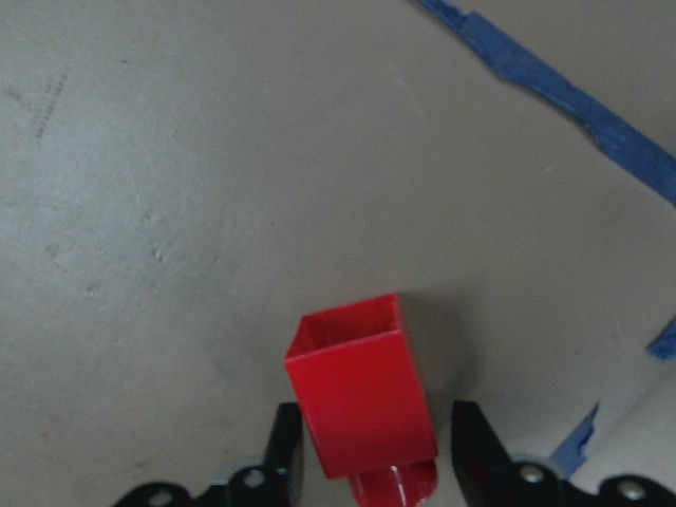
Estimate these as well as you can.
**Question:** For pixel (147, 237) and pixel (637, 480), how much farther from the camera is the first? Roughly is fine. Write numbers in words.
**Answer:** five centimetres

**Question:** What distance is pixel (259, 164) from the camera at? Roughly is fine. Write numbers in words.
**Answer:** fourteen centimetres

**Question:** What's the distance from my viewpoint to pixel (297, 29)? Roughly is fine. Write numbers in words.
**Answer:** thirteen centimetres

**Question:** What's the distance to pixel (631, 313) from the camera position? Roughly is fine. Write numbers in words.
**Answer:** fifteen centimetres

**Question:** Distance from camera to pixel (375, 251): does it exceed 30 centimetres? Answer yes or no.
**Answer:** no

**Question:** Report the depth value at pixel (252, 405). Roughly is fine. Write numbers in words.
**Answer:** sixteen centimetres

